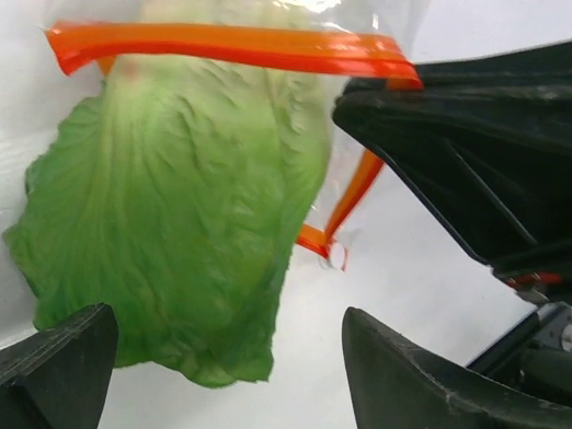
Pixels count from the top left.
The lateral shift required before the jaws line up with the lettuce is 0.7 inches left.
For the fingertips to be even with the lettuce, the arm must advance 1.4 inches.
